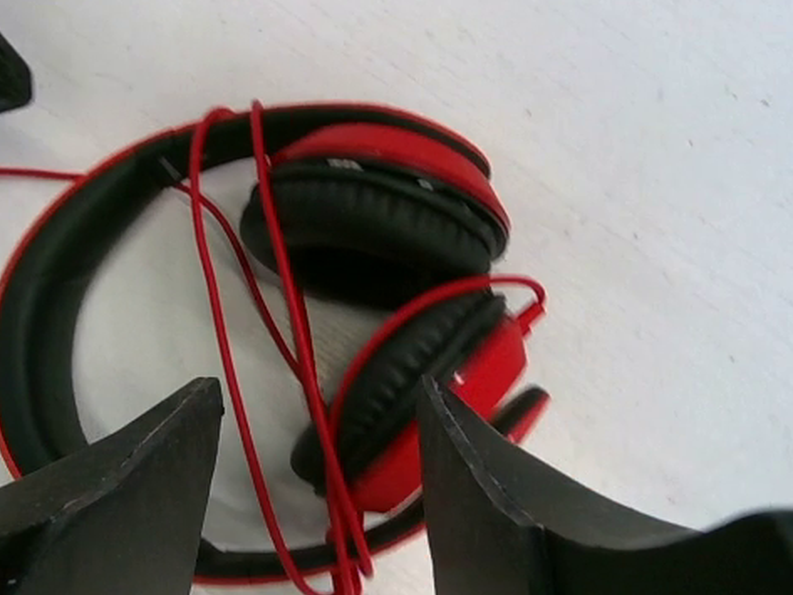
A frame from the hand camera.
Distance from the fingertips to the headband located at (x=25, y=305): 0.131m.
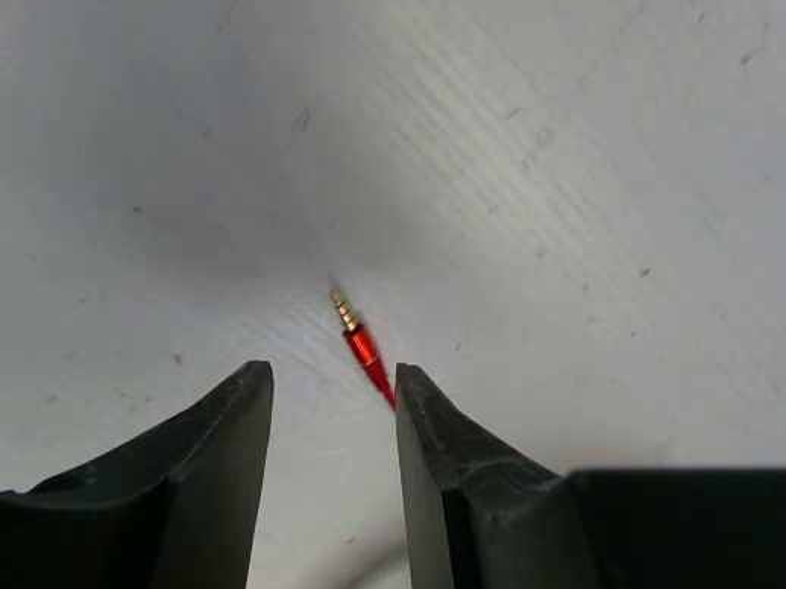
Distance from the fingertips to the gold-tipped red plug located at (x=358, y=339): 0.038m.
